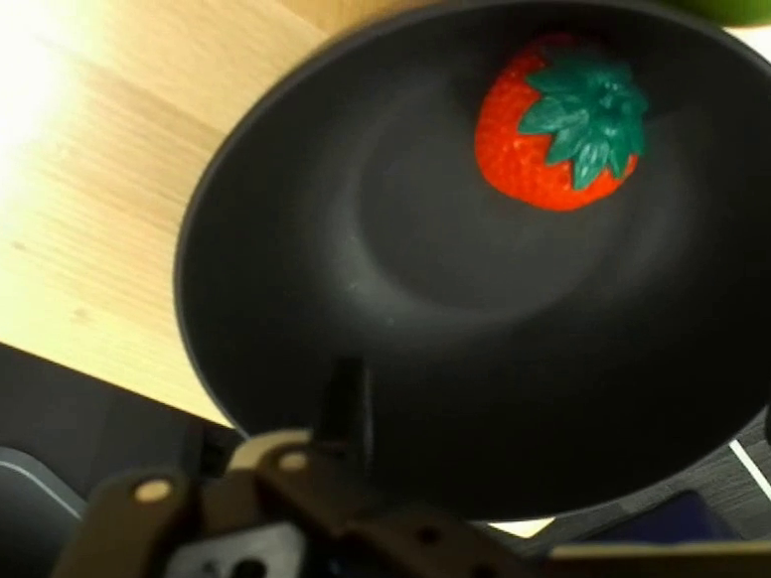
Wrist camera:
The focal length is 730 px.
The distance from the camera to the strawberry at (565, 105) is 19.0 centimeters.
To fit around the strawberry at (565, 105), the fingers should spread 4.5 centimeters.
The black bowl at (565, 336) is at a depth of 26.2 centimeters.
